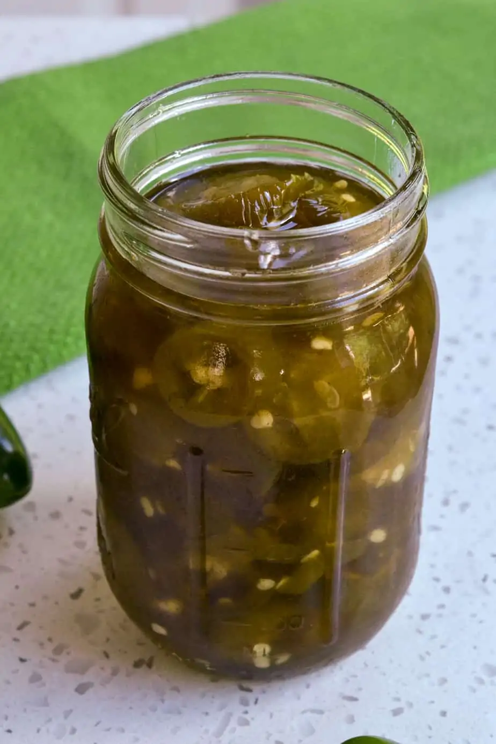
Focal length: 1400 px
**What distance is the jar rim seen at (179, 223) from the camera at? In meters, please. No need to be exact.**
0.29 m

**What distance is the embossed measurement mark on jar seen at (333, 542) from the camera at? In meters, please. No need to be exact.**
0.32 m

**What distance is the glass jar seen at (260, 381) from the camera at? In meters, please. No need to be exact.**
0.30 m

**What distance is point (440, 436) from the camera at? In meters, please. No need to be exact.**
0.42 m

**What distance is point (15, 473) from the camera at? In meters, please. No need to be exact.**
0.38 m

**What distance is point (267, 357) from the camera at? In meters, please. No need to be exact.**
0.30 m

